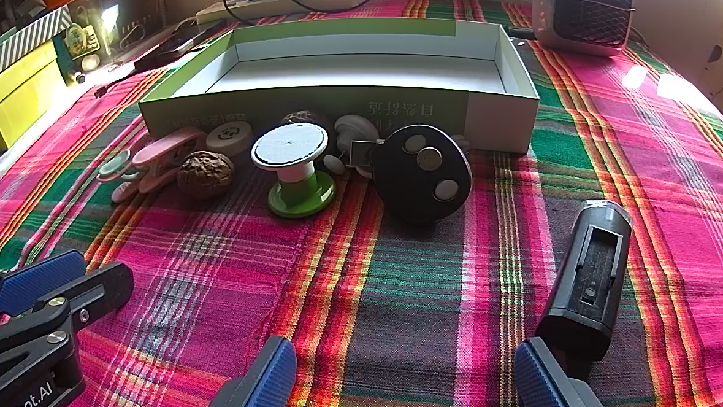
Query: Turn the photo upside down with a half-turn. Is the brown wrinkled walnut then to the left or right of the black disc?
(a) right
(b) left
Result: a
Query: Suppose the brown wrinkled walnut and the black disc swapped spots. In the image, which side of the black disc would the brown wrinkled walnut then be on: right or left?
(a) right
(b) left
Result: a
